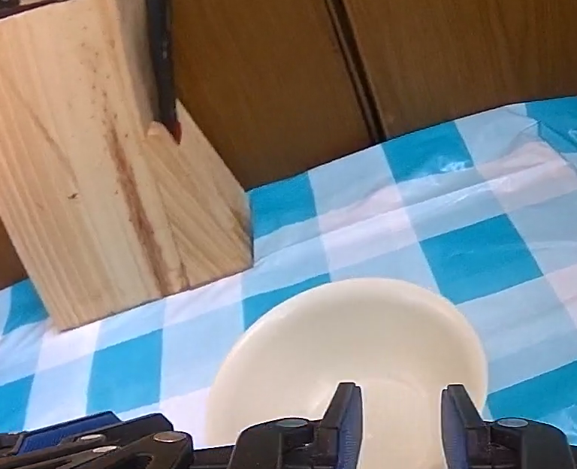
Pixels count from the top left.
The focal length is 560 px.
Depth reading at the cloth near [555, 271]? About 26.8 cm
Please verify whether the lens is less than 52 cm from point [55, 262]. Yes
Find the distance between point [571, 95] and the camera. About 37.7 cm
